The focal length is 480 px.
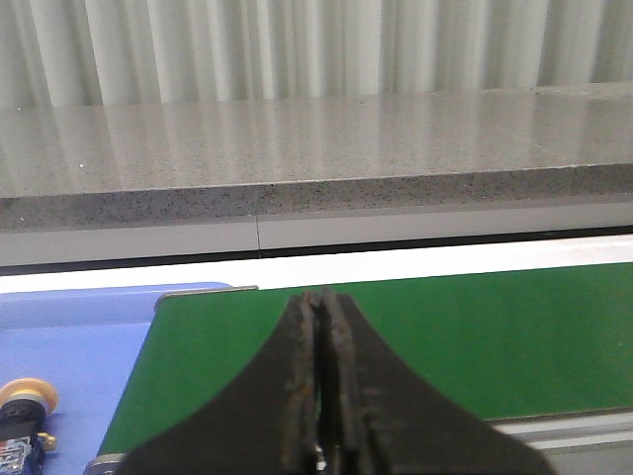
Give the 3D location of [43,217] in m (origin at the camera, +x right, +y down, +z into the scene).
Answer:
(-0.302, 0.002, 0.539)

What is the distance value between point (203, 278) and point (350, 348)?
1.528ft

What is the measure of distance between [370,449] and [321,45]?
102.9cm

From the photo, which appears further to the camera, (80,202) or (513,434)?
(80,202)

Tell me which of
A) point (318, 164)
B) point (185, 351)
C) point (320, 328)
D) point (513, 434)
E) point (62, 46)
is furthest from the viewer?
point (62, 46)

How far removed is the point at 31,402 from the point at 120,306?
13.0 cm

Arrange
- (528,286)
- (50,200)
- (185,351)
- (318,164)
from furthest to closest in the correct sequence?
(318,164), (50,200), (528,286), (185,351)

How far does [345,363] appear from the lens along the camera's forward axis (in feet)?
0.277

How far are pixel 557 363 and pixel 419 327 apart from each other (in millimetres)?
82

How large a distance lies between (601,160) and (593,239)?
9.4cm

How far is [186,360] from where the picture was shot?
0.307 meters

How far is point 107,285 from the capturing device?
53.0cm

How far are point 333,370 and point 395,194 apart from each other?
48.2cm

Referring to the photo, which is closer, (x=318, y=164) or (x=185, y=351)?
(x=185, y=351)

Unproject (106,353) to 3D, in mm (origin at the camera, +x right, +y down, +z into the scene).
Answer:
(-180, 118, 417)

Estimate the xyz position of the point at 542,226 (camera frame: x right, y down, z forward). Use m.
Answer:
(0.276, 0.013, 0.599)

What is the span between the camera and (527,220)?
593mm

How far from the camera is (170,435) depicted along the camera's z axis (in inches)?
2.45

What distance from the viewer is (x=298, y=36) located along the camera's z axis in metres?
1.010

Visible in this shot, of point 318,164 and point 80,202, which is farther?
point 318,164

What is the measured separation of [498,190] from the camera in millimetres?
571

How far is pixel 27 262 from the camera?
563 mm

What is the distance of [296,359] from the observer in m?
0.086
